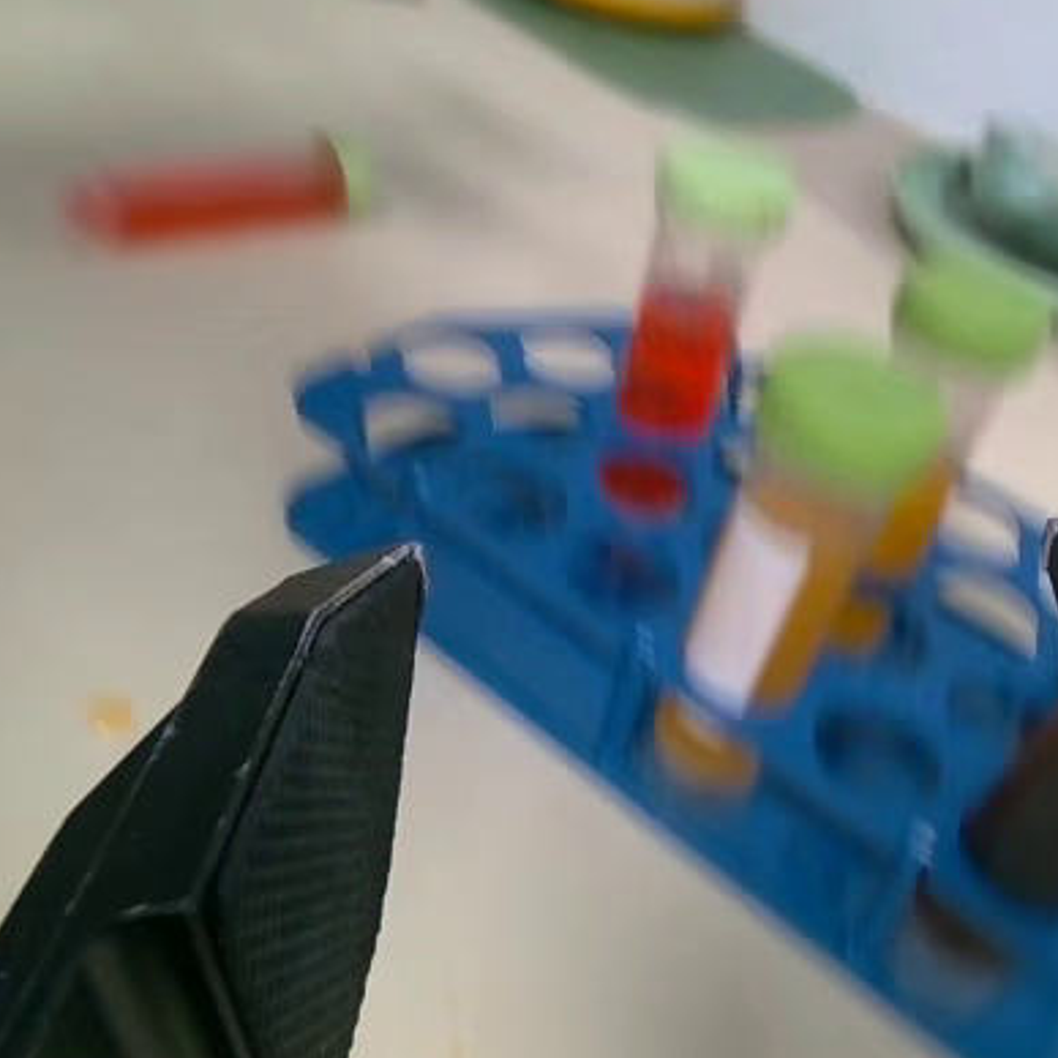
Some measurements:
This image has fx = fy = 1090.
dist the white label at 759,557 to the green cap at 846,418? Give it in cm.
About 3.3 cm
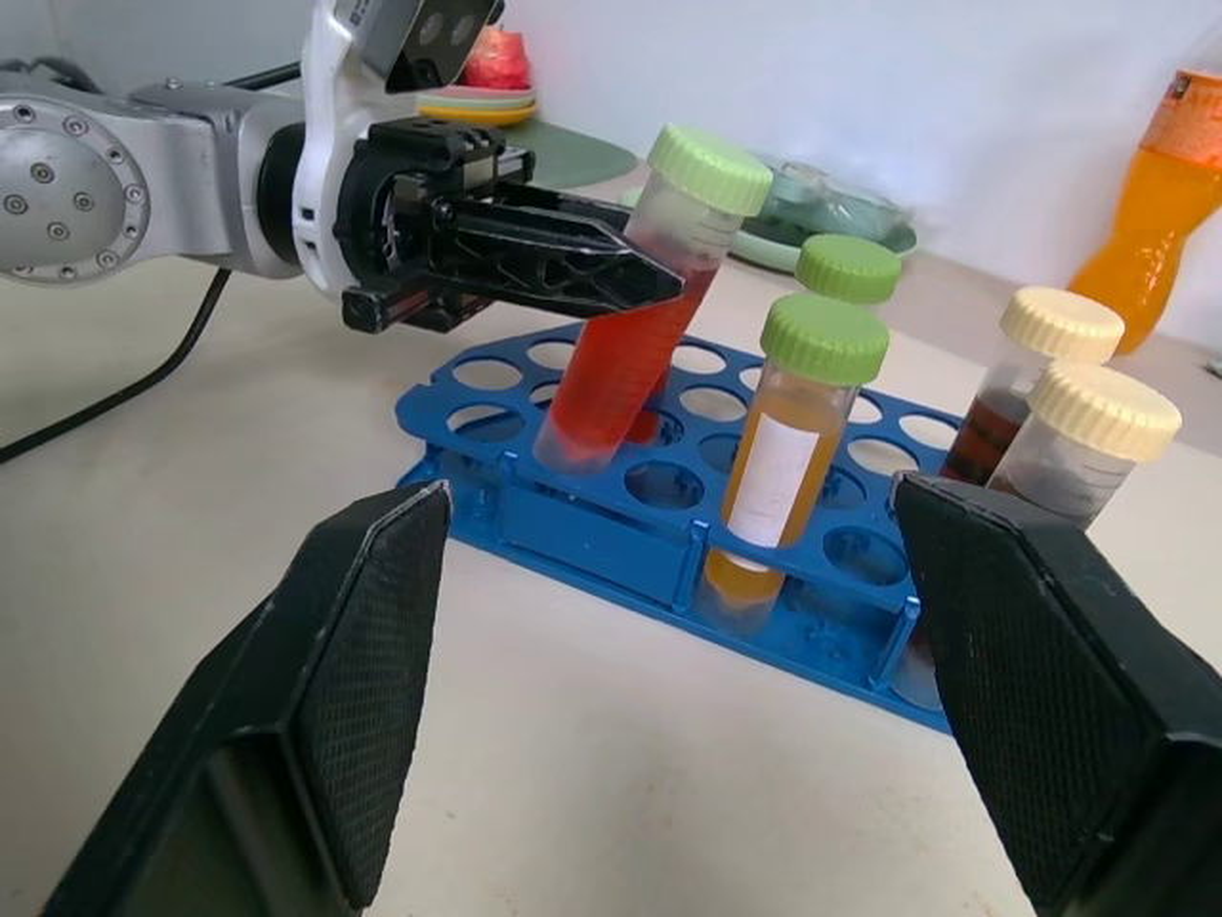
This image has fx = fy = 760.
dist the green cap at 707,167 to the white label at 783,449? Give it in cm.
About 7.8 cm
